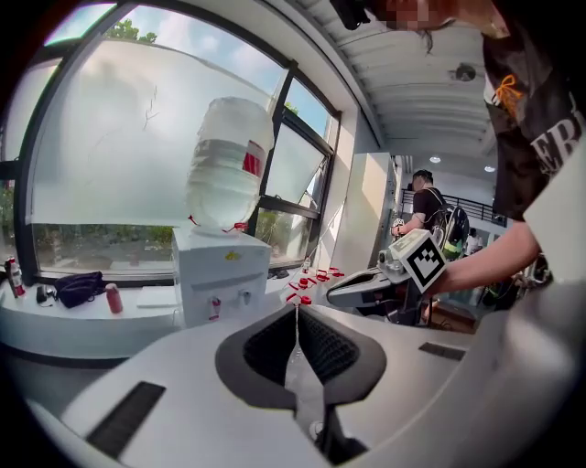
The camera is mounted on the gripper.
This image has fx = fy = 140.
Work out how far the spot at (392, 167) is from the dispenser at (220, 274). Roughly 1863 mm.
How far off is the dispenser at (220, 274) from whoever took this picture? Roughly 361 mm.
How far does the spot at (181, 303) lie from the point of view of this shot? Roughly 298 mm.
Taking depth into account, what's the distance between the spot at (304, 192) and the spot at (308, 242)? Roughly 649 mm.
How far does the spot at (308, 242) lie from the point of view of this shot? Roughly 1805 mm.
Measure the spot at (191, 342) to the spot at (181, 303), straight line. Roughly 175 mm.
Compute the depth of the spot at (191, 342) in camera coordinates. Roughly 329 mm.
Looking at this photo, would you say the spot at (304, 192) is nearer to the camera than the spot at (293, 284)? No.
